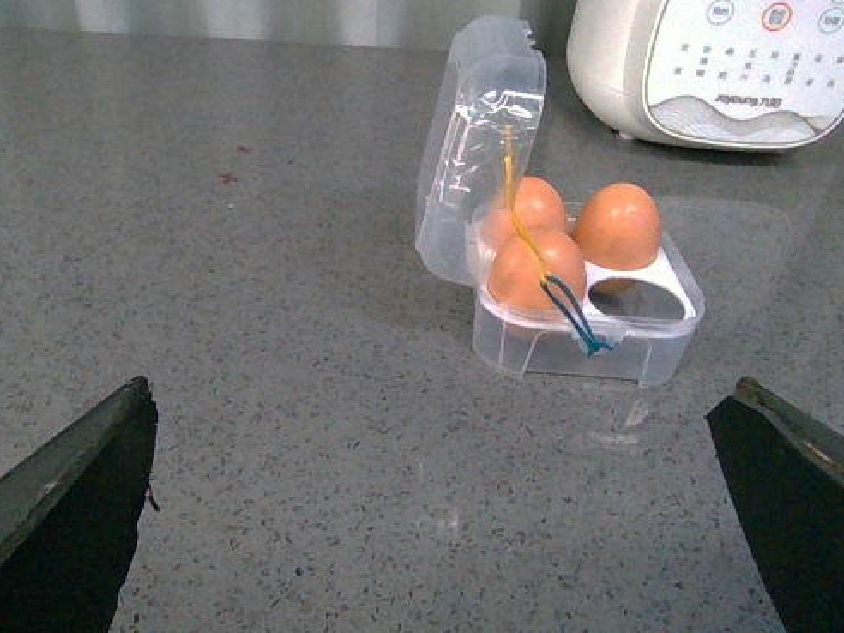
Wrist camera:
In the direction the fingers point, how far is the box at <494, 81> ahead of the jaws? No need to be exact.
=> Around 17 centimeters forward.
What depth would a depth sensor at the camera report for the egg at <517, 273>? No need to be exact.
=> 29 centimeters or so.
Left or right of the claw is the egg at <517, 273>?
=> Right, judging by the image.
What is the lateral distance, with direction, from the gripper tips to the box at <494, 81>? No need to be exact.
=> 4 centimeters right, approximately.
